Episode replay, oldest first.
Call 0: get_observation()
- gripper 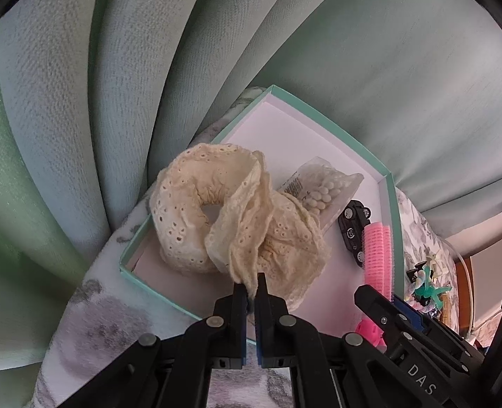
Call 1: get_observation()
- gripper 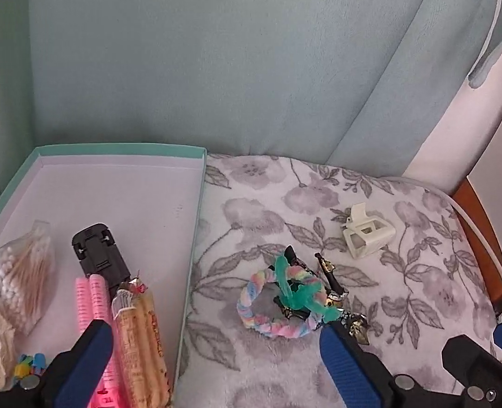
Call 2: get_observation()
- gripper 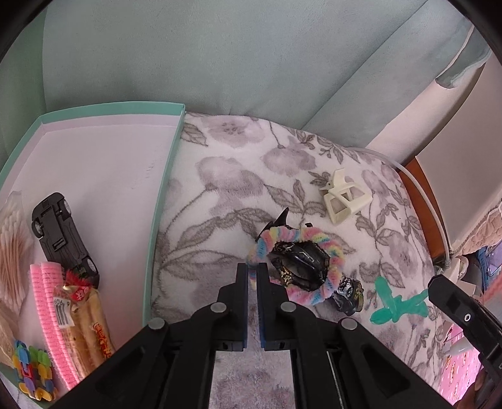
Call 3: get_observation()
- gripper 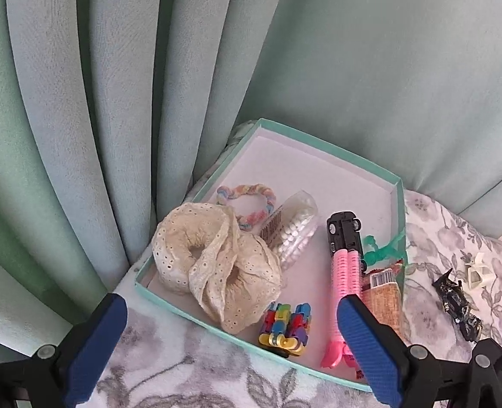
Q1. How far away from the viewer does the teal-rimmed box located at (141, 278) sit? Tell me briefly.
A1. Roughly 0.201 m.

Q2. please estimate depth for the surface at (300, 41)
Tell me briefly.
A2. 0.293 m.

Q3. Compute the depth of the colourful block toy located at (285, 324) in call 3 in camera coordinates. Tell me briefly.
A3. Its depth is about 0.183 m.

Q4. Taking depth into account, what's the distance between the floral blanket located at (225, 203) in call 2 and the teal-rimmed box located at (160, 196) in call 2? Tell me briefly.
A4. They're about 0.058 m apart.

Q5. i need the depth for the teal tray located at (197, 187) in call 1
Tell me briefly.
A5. Looks like 0.313 m.

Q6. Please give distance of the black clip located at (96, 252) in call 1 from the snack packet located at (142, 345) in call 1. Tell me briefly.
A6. approx 0.093 m

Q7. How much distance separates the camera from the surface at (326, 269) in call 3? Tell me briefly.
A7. I'd estimate 0.262 m.

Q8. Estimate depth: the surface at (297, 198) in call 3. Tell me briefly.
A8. I'd say 0.256 m.

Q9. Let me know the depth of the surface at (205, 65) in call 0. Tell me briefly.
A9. Close to 0.113 m.

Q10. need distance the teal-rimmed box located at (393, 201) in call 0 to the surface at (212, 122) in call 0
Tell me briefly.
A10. I'd say 0.261 m.

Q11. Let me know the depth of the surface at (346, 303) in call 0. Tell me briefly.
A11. Close to 0.164 m.

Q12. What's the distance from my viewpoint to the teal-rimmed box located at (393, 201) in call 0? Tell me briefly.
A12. Somewhere near 0.262 m.

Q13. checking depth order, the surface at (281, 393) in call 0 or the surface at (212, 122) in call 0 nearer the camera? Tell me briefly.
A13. I'd say the surface at (281, 393) in call 0.

